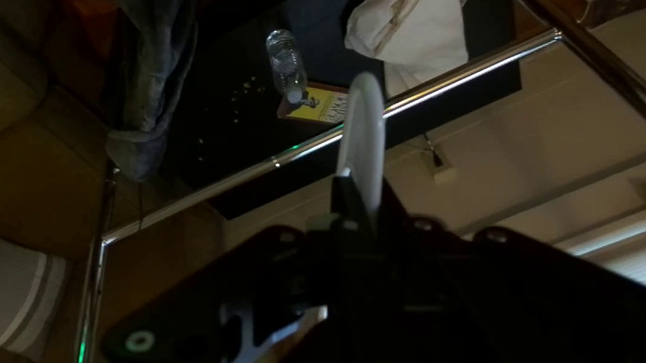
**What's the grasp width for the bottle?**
My estimate is 63 millimetres.

